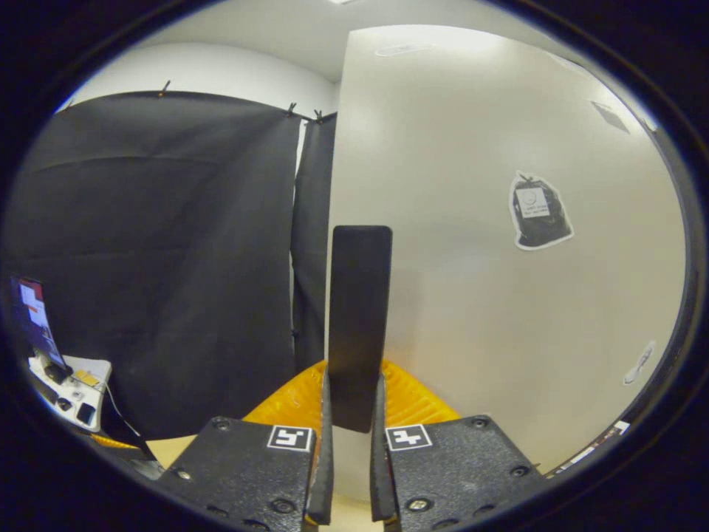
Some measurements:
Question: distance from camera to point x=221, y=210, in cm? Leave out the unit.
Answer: 71

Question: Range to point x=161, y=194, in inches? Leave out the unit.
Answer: 22

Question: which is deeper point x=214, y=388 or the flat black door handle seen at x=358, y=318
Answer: point x=214, y=388

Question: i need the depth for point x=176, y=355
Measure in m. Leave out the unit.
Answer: 0.61

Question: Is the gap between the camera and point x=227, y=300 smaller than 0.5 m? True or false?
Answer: false

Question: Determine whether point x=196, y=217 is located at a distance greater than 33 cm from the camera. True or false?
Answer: true

